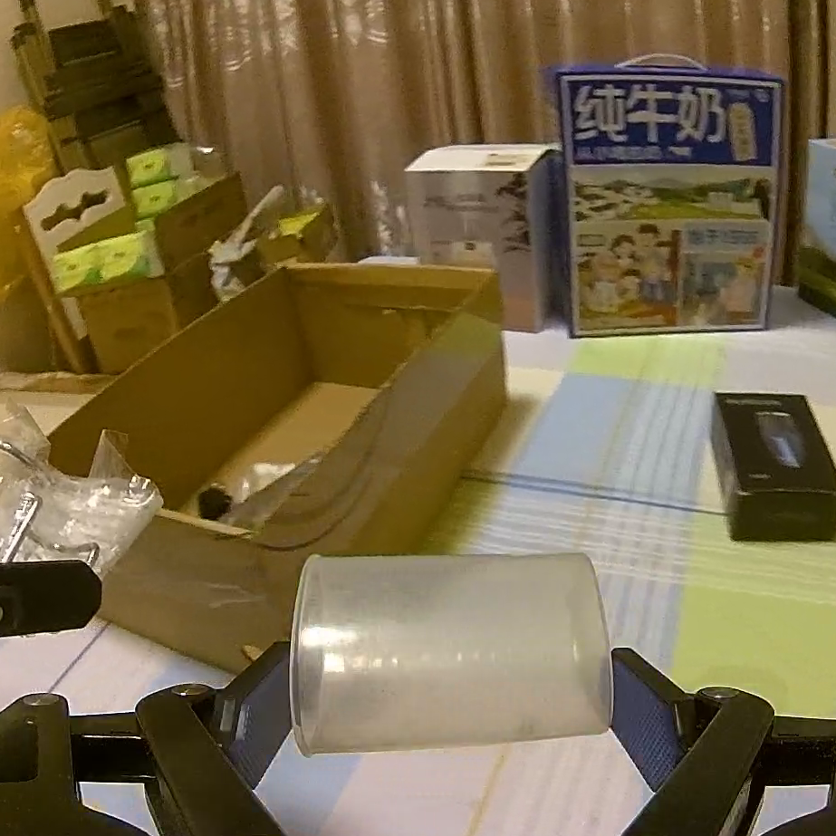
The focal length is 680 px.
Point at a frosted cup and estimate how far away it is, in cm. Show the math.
Pixel: (411, 653)
Edges: (291, 655), (609, 652)
Size in pixels = √((609 − 291)² + (655 − 652)²) = 318 px
Actual size ≈ 6.4 cm
Distance from the camera = focal length × actual size / size in pixels = 680 × 6.4 / 318 = 13.7 cm
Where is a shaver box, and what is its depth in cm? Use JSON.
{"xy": [779, 477], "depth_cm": 41.9}
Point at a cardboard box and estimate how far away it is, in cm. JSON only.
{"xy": [255, 388], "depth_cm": 58.9}
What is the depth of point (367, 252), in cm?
185.8
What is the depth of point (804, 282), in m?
0.713
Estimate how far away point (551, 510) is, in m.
0.487
